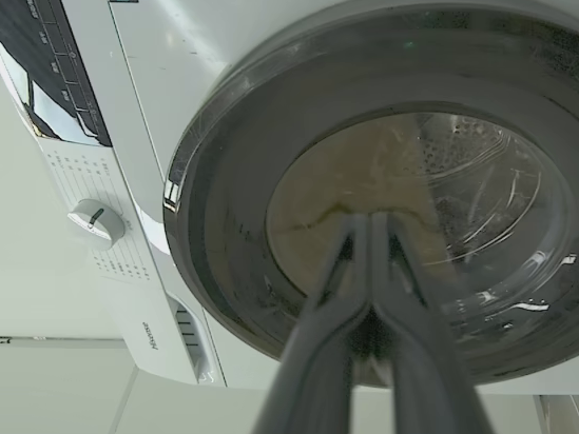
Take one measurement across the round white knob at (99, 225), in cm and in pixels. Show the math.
Actual size ≈ 5.1 cm
Edges: (78, 205), (115, 241)
Apparent size = √((115 - 78)² + (241 - 205)²) = 52 px
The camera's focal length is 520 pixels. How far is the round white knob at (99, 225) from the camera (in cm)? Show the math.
Depth = focal length · actual size / apparent size = 520 · 5.1 / 52 = 51.0 cm
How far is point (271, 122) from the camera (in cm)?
40.1
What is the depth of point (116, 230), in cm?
53.5
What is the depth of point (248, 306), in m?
0.55
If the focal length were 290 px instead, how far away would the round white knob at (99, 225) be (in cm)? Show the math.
Depth = focal length · actual size / apparent size = 290 · 5.1 / 52 = 28.4 cm
